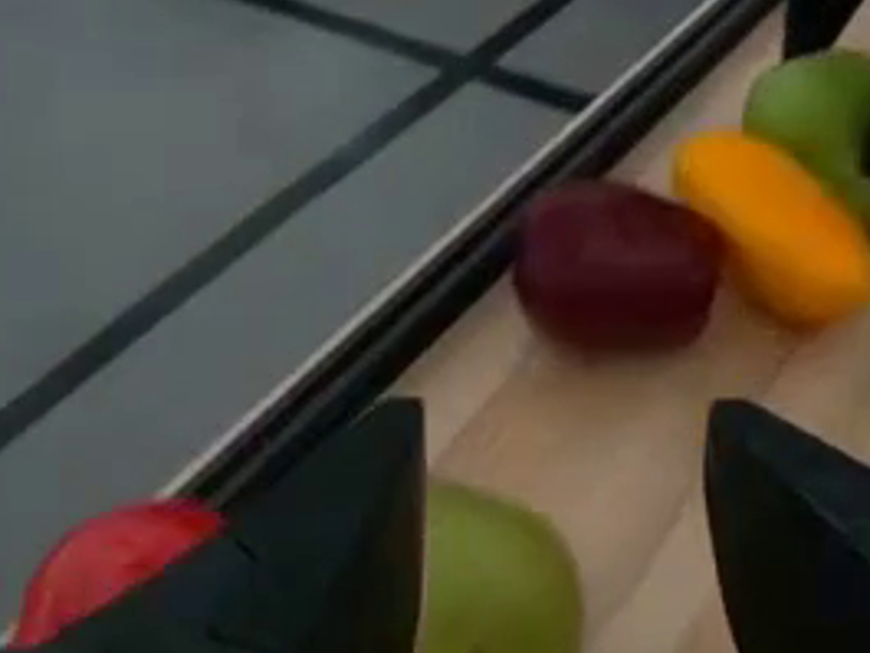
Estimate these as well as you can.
Q: If x runs from the photo's left edge rightward, is the green pear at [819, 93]'s x minus the dark red apple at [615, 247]'s x negative?
A) yes
B) no
A: B
Q: If the dark red apple were slid straight toward the green pear, would it move right or left across the image?
A) right
B) left
A: A
Q: Dragging both straight at the camera, does the green fruit at [497, 644] reach it after the green pear?
A) yes
B) no
A: B
